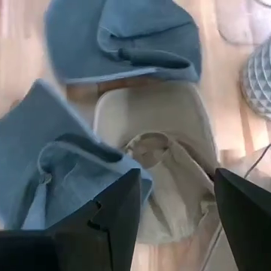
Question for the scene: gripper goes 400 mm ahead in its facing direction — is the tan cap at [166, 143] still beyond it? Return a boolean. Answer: false
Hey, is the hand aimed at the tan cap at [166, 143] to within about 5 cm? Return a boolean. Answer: false
